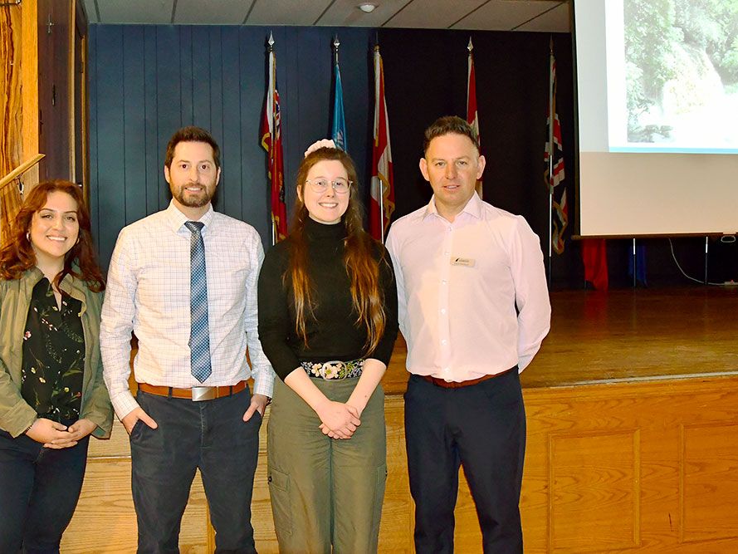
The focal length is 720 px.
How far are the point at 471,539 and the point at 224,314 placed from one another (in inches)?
55.7

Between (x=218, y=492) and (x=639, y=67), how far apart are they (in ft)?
10.4

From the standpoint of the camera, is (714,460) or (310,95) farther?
(310,95)

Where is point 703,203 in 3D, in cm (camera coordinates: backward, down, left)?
(-412, -41, -190)

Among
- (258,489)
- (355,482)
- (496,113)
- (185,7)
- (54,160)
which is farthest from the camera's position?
(496,113)

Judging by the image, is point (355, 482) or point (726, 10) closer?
point (355, 482)

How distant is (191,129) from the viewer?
204 centimetres

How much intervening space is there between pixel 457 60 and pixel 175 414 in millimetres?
6254

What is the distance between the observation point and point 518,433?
216 centimetres

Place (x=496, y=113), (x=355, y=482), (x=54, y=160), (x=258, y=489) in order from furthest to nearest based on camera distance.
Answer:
(x=496, y=113) > (x=54, y=160) > (x=258, y=489) > (x=355, y=482)

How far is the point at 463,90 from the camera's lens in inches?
296

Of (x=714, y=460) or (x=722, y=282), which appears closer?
(x=714, y=460)

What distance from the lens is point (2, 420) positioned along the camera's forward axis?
190 cm

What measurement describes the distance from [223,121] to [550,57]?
11.1ft

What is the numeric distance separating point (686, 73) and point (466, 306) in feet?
8.47

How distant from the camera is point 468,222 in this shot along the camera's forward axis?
7.21 feet

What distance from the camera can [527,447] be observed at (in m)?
2.82

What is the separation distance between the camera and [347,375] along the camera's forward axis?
200cm

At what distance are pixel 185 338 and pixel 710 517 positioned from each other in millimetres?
2279

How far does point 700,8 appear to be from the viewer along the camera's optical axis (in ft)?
13.1

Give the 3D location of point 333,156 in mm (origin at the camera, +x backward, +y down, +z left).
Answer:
(-1983, -330, 98)

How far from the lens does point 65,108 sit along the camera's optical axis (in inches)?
163

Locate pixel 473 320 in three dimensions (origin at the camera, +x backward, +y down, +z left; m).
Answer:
(-2.15, 0.13, -0.31)
